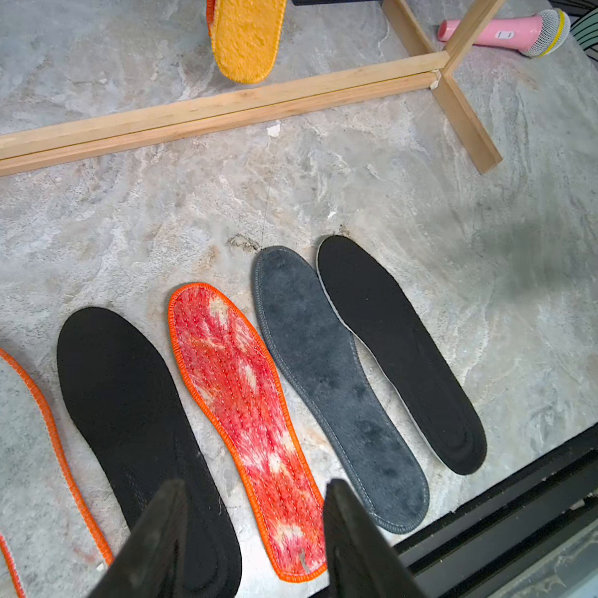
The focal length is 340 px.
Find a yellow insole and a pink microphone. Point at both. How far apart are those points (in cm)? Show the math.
Yellow insole: pixel (246, 21), depth ≈ 30.8 cm
Pink microphone: pixel (535, 34), depth ≈ 45.6 cm
Gap across the image ≈ 40.5 cm
Depth gap = 45.6 − 30.8 = 14.8 cm
Total distance = √(gap across the image² + depth gap²) = √(40.5² + 14.8²) = 43.1 cm
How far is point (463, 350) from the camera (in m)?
0.338
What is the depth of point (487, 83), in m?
0.461
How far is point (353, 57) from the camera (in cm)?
43.0
